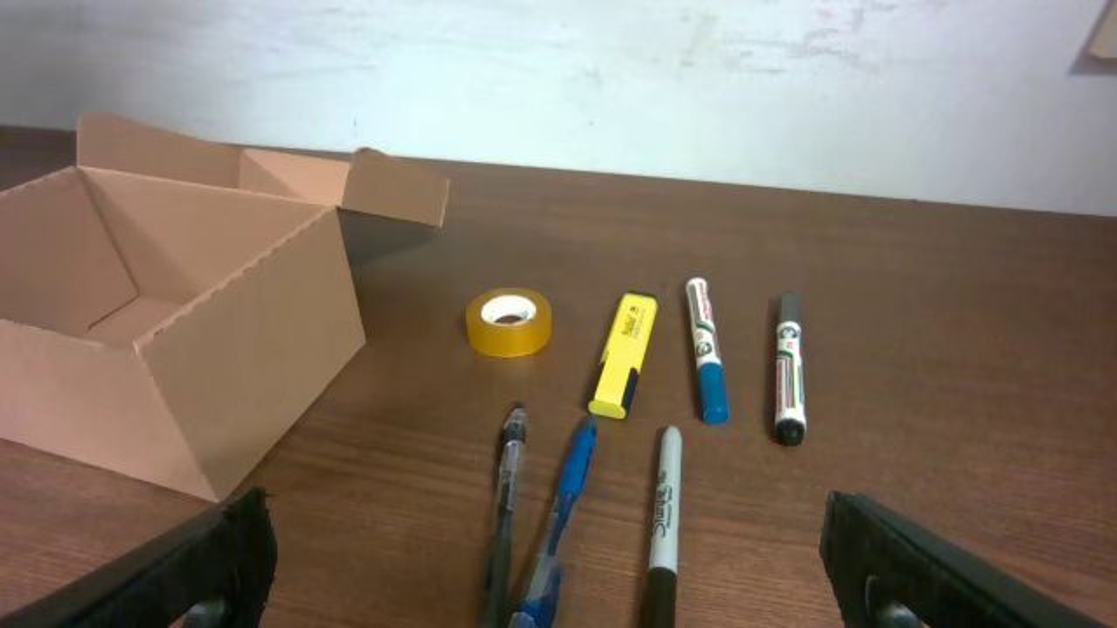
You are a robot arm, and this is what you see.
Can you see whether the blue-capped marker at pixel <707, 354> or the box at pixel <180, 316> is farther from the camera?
blue-capped marker
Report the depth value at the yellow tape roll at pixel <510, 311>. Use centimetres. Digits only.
38
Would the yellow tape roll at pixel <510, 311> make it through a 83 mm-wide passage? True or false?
true
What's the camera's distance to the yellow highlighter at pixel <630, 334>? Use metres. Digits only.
0.37
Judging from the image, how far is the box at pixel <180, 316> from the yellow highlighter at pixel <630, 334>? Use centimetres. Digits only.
25
